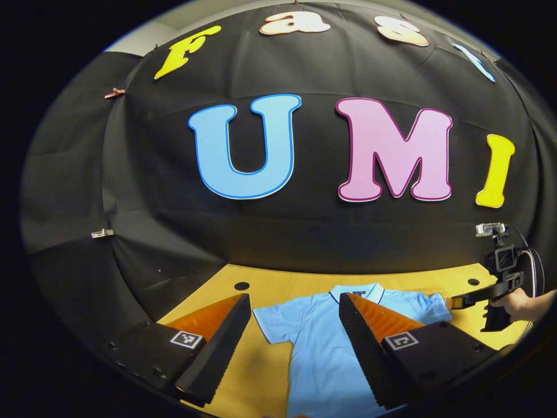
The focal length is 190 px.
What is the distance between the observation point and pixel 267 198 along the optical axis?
0.50 meters

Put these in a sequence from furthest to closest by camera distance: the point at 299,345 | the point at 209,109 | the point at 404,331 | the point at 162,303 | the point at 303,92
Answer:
the point at 162,303 → the point at 209,109 → the point at 303,92 → the point at 299,345 → the point at 404,331

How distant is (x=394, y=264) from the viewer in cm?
50.3

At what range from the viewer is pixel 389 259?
500 millimetres

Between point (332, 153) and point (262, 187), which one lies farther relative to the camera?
point (262, 187)

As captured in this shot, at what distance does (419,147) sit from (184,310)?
2.690 ft

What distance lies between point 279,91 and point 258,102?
0.200ft

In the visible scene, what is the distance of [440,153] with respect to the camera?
0.34 metres

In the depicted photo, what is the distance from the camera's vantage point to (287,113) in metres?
0.41

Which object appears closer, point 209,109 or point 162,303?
point 209,109

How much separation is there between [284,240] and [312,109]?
41.8cm

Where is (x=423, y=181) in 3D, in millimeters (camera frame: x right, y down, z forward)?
(373, -85, 382)

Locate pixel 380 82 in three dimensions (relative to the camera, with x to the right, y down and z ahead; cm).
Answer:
(24.7, -38.2, 32.8)

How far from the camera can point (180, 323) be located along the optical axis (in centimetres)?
8.4

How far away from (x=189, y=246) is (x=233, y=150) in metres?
0.43

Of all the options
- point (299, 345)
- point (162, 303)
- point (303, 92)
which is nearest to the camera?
point (299, 345)

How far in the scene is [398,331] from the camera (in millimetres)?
66

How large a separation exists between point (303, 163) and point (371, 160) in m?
0.17

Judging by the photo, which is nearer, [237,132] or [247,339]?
[247,339]

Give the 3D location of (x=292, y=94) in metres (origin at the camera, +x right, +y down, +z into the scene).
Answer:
(0.024, -0.326, 0.393)

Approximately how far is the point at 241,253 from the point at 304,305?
0.963 feet

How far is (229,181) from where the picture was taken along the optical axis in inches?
19.65

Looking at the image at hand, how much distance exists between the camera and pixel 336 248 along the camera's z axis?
1.733ft
